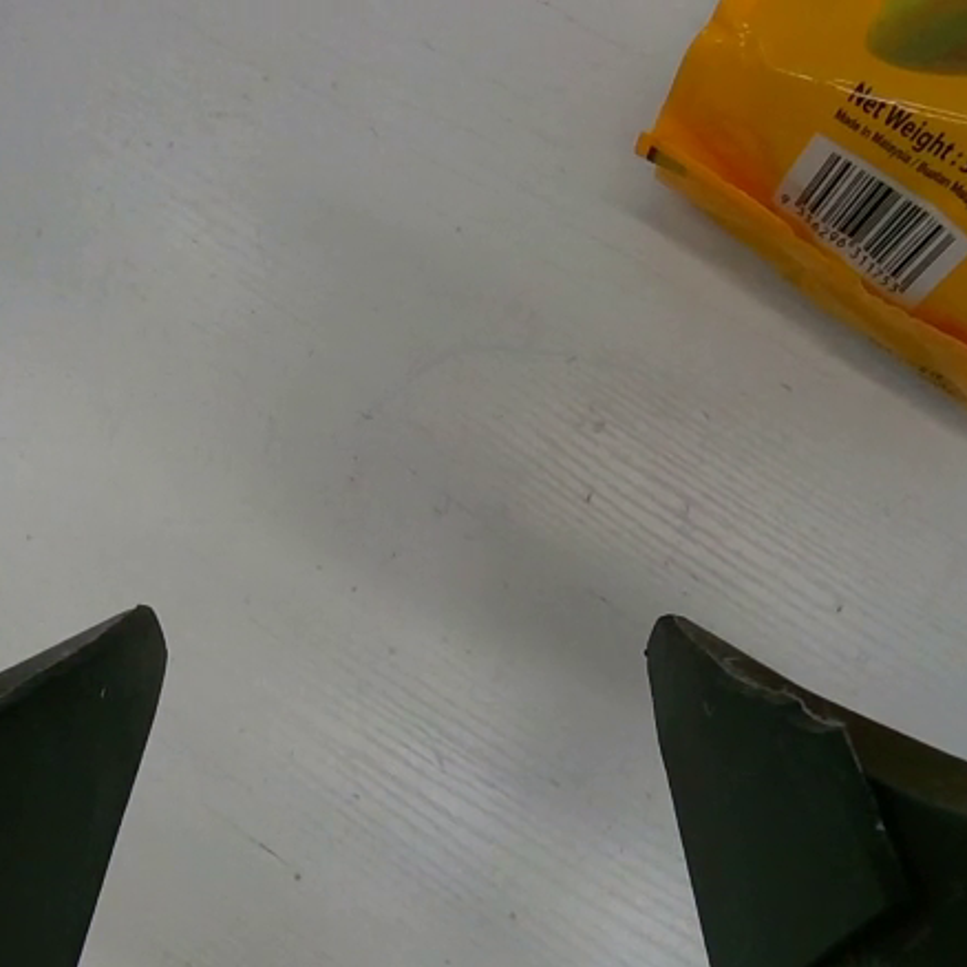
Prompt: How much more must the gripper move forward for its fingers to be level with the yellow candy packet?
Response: 11.1 cm

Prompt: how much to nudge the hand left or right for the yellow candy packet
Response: 11.8 cm to the right

